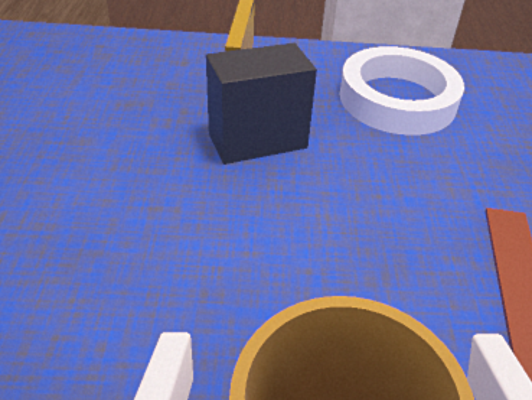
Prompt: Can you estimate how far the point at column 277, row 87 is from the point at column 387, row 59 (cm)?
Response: approx. 17 centimeters

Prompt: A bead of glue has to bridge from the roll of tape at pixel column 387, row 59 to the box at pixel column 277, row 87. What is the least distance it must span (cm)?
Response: approx. 5 centimeters

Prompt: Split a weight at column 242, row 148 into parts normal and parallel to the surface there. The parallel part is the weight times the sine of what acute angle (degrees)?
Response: approx. 90 deg

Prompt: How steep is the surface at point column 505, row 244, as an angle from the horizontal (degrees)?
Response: approx. 0 deg

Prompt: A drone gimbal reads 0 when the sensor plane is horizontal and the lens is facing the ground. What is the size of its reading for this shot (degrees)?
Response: approx. 47 deg

